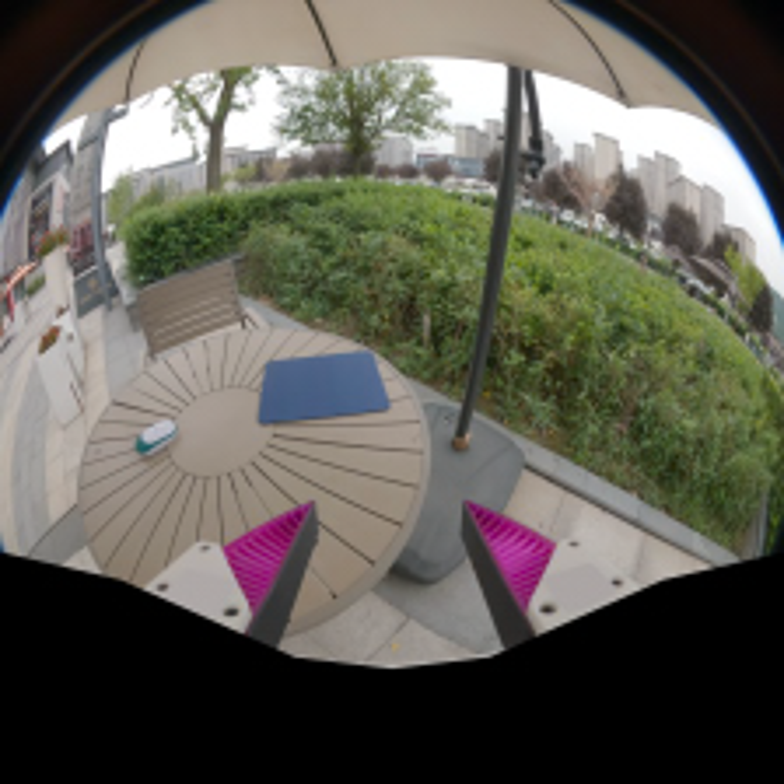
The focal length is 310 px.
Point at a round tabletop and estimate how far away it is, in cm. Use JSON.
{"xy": [211, 491], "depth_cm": 40.4}
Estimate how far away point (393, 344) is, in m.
1.96
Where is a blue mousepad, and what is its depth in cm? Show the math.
Position in the image: (323, 386)
Edges: (261, 393), (379, 380)
Size in pixels = √((379 − 261)² + (393 − 380)²) = 119 px
True size ≈ 24.7 cm
Distance from the camera = focal length × true size / size in pixels = 310 × 24.7 / 119 = 64.3 cm
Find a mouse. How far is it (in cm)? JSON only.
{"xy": [155, 435], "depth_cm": 44.0}
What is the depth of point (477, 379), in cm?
104.5
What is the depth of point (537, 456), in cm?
141.6
